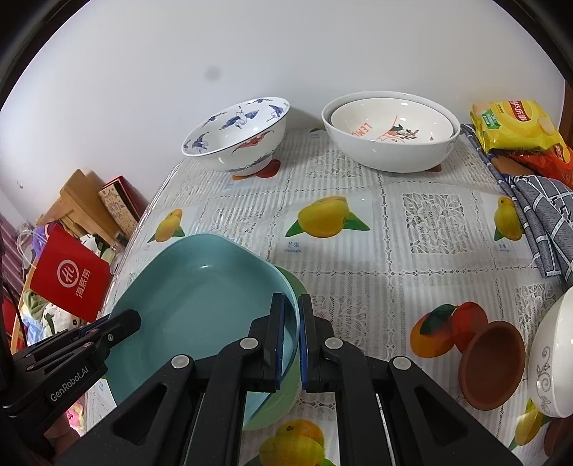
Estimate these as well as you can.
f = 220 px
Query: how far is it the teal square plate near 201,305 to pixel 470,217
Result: It comes to 28.8 cm.
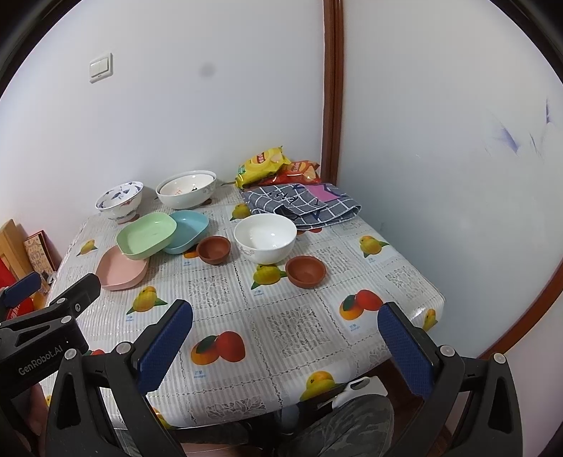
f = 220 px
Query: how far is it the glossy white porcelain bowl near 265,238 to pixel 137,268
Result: It comes to 29.0 cm.
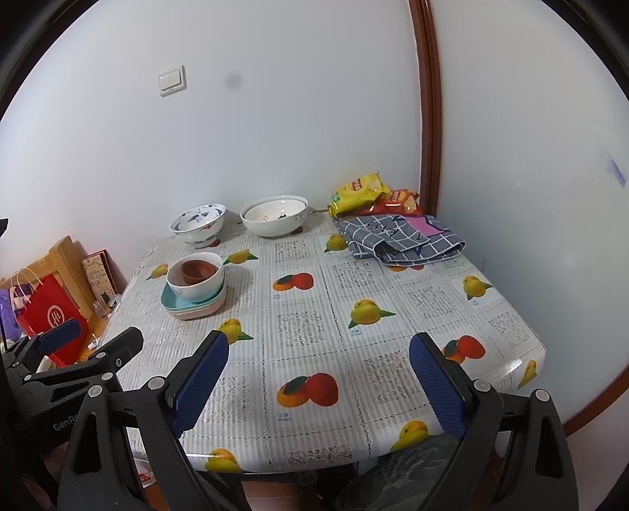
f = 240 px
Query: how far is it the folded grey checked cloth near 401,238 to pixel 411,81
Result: It comes to 55.9 cm.
